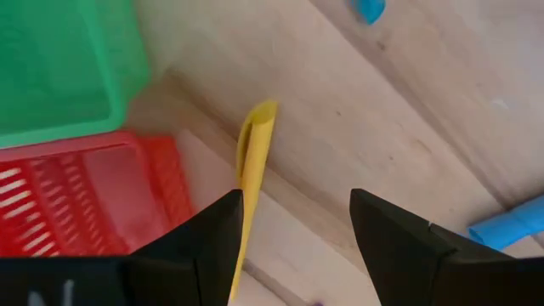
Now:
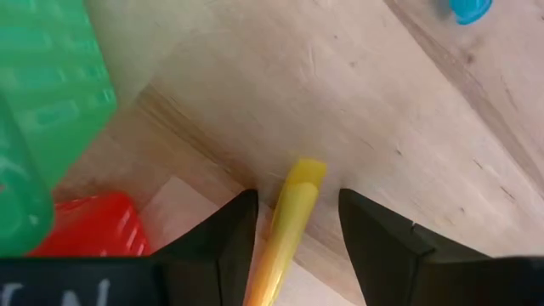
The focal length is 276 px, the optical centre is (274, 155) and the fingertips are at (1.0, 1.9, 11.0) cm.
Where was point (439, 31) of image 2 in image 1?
[359, 30]
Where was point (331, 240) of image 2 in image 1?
[299, 183]
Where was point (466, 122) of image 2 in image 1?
[387, 95]
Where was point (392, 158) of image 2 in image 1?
[334, 116]
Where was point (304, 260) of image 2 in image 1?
[276, 195]
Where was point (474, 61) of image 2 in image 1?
[385, 50]
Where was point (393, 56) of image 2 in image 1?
[329, 47]
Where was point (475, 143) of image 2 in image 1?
[395, 109]
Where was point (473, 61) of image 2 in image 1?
[384, 50]
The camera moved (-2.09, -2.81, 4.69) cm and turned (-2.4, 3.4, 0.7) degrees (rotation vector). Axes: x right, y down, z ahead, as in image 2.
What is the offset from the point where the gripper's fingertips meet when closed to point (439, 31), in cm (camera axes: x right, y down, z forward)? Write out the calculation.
In image 1: (359, 30)
Lens distortion: small
With the camera's turn undone = (359, 30) rotated by (2.4, -3.4, -0.7) degrees = (341, 17)
Disparity in x = 341 − 439 = -98 px
Pixels from centre = 341 − 274 = 67 px
Depth = (focal length × move right − pixels from centre × move ahead) ÷ disparity = (276 × (-2.09) − 67 × 4.69) ÷ (-98) = (-576.84 − 314.23) ÷ (-98) = -891.07 ÷ (-98) = 9.1 cm
Right of the camera = (x − centre x) × depth ÷ focal length = (439 − 274) × 9.1 ÷ 276 = 5.4 cm
Down from the camera = (y − centre y) × depth ÷ focal length = (31 − 155) × 9.1 ÷ 276 = -4.1 cm
From the fingertips = (right, down, depth) − fingertips = (5.4, -4.1, 9.1) − (1.0, 1.9, 11.0) = (4.4, -6.0, -1.9) cm
Would the fingertips close on that exact spot? no
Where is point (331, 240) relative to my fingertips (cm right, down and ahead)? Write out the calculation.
In image 1: (299, 183)
Lens distortion: small
With the camera's turn undone = (299, 183) rotated by (2.4, -3.4, -0.7) degrees = (283, 171)
Disparity in y = 171 − 240 = -69 px
Pixels from centre = 171 − 155 = 16 px
Depth = (focal length × move down − pixels from centre × move ahead) ÷ disparity = (276 × (-2.81) − 16 × 4.69) ÷ (-69) = (-775.56 − 75.04) ÷ (-69) = -850.6 ÷ (-69) = 12.3 cm
Right of the camera = (x − centre x) × depth ÷ focal length = (331 − 274) × 12.3 ÷ 276 = 2.5 cm
Down from the camera = (y − centre y) × depth ÷ focal length = (240 − 155) × 12.3 ÷ 276 = 3.8 cm
From the fingertips = (right, down, depth) − fingertips = (2.5, 3.8, 12.3) − (1.0, 1.9, 11.0) = (1.5, 1.9, 1.3) cm
Would the fingertips close on that exact spot? no
